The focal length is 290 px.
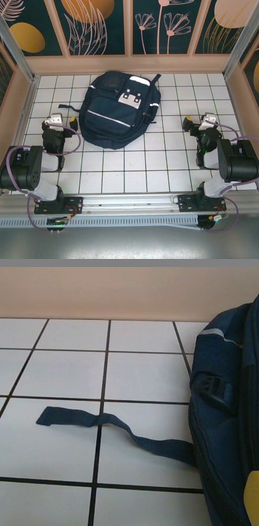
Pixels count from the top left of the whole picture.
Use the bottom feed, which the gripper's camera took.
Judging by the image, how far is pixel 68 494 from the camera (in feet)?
0.693

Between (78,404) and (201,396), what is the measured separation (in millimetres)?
119

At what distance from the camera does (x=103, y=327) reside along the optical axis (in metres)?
0.430

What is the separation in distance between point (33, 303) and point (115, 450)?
0.331 m

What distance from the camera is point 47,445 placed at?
0.805ft

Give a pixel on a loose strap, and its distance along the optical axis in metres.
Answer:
[72,417], 0.274 metres

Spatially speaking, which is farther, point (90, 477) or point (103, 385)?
point (103, 385)

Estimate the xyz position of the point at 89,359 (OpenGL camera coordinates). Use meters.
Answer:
(-0.051, 0.047, -0.358)

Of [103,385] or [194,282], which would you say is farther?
[194,282]

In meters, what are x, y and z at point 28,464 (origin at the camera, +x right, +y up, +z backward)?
(-0.083, -0.055, -0.229)

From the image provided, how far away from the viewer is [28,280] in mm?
440

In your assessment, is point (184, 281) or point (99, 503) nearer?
point (99, 503)

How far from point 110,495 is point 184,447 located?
0.078m

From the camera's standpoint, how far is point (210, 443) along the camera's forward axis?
211 millimetres

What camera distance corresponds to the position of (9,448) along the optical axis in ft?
0.788

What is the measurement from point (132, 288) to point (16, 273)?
187 mm

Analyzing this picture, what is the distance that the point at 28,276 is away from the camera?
436mm

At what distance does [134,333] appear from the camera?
1.374 ft
